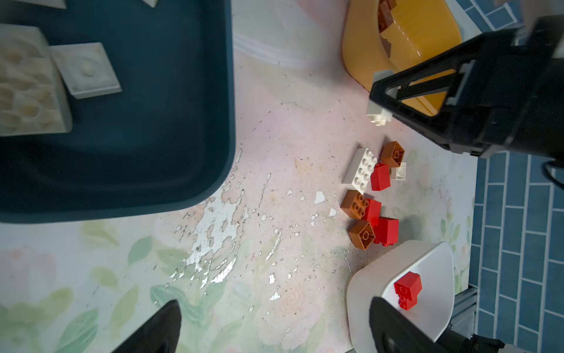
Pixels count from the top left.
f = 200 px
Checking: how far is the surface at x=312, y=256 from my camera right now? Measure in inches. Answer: 11
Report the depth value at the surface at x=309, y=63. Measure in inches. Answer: 11
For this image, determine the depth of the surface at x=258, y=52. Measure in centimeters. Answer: 23
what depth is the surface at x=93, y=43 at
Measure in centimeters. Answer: 15
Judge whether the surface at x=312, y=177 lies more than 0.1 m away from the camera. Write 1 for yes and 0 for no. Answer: 1
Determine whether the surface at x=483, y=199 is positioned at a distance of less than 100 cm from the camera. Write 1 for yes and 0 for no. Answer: 1
